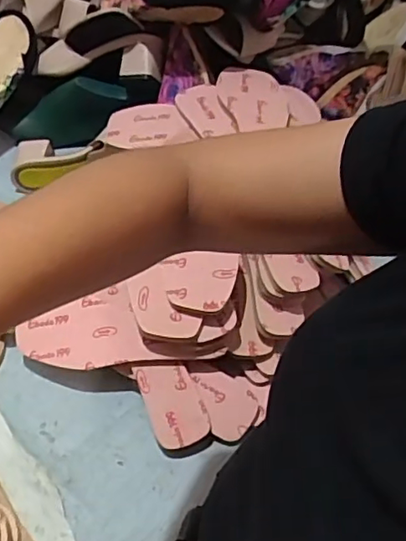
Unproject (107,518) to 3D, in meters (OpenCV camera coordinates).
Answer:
(-0.093, 0.243, 0.576)

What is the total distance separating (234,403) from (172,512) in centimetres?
12.4

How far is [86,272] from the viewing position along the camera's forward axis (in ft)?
0.934

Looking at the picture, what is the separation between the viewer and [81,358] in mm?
623

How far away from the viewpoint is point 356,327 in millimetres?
266

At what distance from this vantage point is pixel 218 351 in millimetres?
620

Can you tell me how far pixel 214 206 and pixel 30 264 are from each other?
0.372 ft

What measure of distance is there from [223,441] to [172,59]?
1.649 ft

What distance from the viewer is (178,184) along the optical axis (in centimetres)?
32.1

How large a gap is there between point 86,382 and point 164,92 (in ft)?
1.310

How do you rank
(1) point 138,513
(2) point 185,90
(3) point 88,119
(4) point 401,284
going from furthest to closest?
(3) point 88,119 > (2) point 185,90 > (1) point 138,513 > (4) point 401,284

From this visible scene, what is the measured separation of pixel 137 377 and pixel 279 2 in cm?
51.0

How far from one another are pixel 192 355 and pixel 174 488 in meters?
0.135

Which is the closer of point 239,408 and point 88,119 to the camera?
point 239,408

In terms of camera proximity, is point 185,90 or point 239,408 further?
point 185,90

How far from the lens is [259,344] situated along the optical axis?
2.086ft

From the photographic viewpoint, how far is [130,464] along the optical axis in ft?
1.996

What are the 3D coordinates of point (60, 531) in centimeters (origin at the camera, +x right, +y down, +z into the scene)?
(-13.6, 25.0, 56.3)

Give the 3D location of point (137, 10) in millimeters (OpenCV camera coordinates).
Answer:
(-84, -336, 751)

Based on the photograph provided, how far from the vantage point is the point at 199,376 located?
24.93 inches

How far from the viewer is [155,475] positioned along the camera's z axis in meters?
0.603

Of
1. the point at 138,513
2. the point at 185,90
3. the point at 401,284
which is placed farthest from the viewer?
the point at 185,90

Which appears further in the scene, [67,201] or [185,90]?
[185,90]
